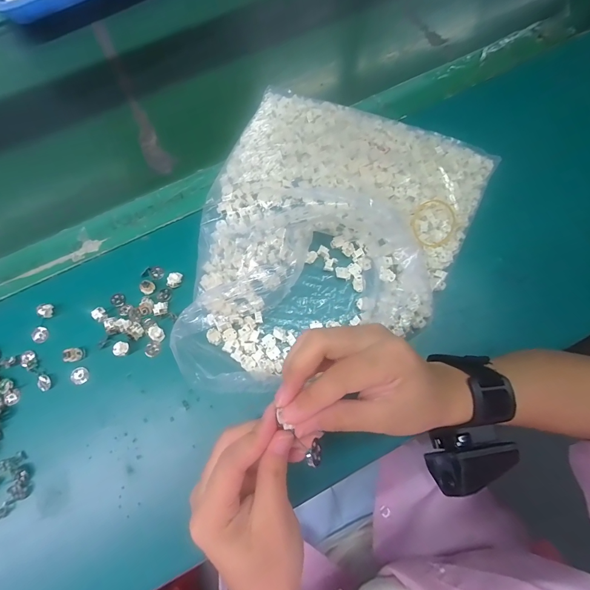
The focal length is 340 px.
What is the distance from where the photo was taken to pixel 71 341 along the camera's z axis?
13.14 inches

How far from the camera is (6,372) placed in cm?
32.0

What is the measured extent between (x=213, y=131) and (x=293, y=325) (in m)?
0.453

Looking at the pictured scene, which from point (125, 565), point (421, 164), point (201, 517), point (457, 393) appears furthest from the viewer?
point (421, 164)

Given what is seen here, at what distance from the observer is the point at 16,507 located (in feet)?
0.962

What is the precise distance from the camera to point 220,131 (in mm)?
607

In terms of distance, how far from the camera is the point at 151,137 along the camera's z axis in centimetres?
41.0

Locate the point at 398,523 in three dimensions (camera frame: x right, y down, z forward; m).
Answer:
(0.112, 0.248, 0.401)

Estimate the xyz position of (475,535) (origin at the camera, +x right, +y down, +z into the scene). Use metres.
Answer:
(0.187, 0.249, 0.390)

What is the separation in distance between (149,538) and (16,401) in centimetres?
18.0

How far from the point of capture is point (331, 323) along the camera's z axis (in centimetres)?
34.0

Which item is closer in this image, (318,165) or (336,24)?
(318,165)

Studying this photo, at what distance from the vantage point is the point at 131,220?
369 mm

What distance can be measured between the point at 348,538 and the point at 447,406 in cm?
27.0

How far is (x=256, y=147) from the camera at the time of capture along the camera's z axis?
372 millimetres

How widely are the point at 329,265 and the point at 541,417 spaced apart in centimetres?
21.5

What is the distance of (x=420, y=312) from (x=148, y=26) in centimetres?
57.4

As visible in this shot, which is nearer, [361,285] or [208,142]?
[361,285]

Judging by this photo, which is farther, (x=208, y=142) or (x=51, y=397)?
(x=208, y=142)

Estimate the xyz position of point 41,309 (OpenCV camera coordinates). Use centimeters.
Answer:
(-26.0, 1.3, 32.9)

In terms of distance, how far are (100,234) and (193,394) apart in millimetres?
208

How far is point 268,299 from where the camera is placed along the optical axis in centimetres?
34.7

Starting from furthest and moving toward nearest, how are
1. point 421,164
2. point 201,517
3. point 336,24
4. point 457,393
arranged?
1. point 336,24
2. point 421,164
3. point 457,393
4. point 201,517
